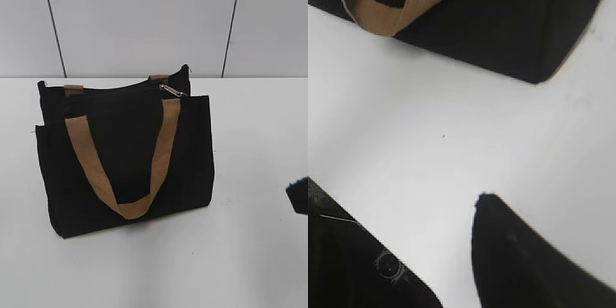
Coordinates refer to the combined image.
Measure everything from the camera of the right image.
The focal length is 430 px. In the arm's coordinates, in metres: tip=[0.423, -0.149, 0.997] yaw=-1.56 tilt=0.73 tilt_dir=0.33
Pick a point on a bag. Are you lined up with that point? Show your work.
Bag: pixel (503, 9)
Where the gripper would land if it went straight down: (471, 247)
Offset right in the picture ≈ 0.037 m
Offset up in the picture ≈ 0.147 m
Picture right, in the arm's axes = (cos(yaw), sin(yaw)) = (cos(-1.56), sin(-1.56)) = (0.011, -1.000)
Picture up, in the arm's axes = (-sin(yaw), cos(yaw)) = (1.000, 0.011)
Move = offset right · picture right + offset up · picture up = 0.037 · (0.011, -1.000) + 0.147 · (1.000, 0.011) = (0.147, -0.035) m
Goal = tip + move = (0.423, -0.149) + (0.147, -0.035) = (0.570, -0.184) m
Length of the move = √(0.147² + (-0.035)²) = 0.151 m
Lined up (within 0.02 m)? 0.151 ≥ 0.02, so no
